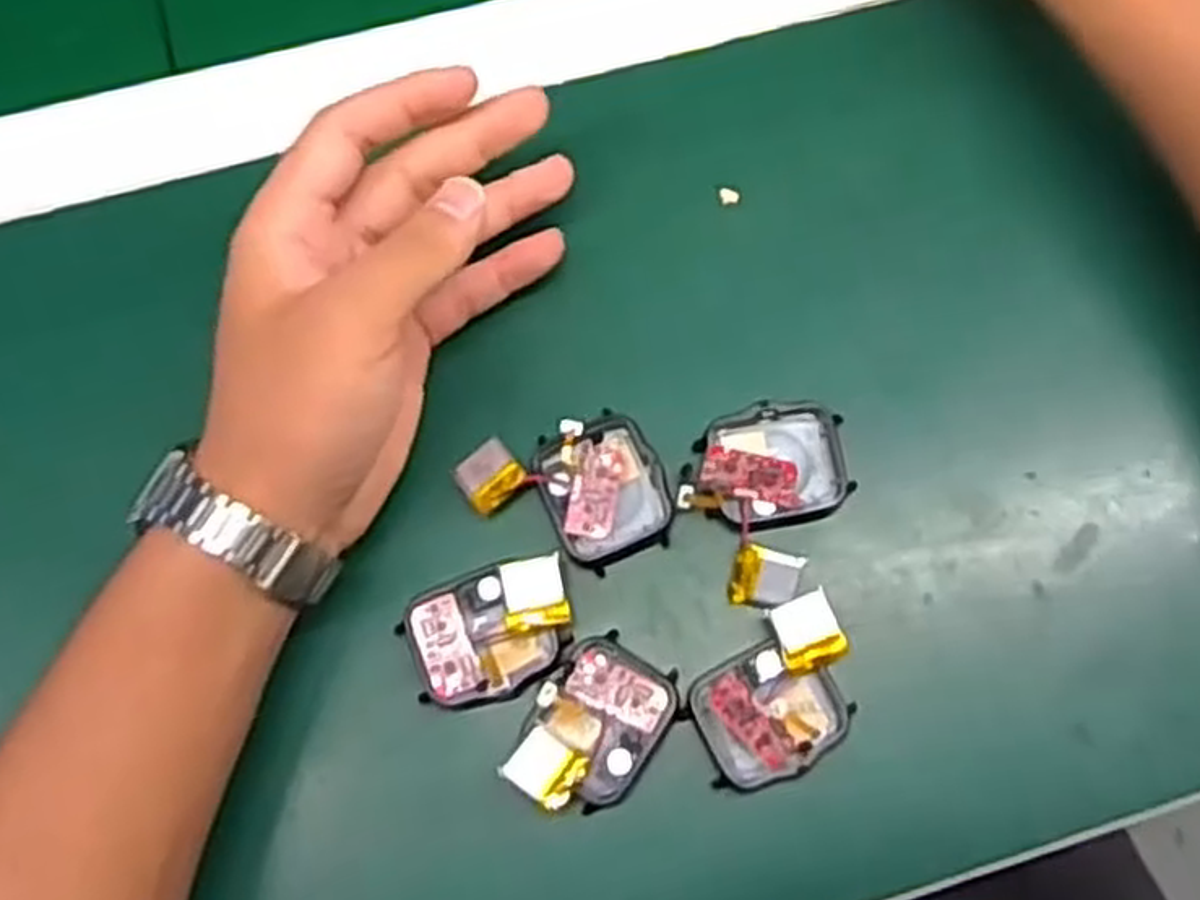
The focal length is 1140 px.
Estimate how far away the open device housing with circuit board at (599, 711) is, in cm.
34.3
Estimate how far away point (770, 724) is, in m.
0.344
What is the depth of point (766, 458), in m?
0.361
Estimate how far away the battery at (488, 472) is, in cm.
36.8
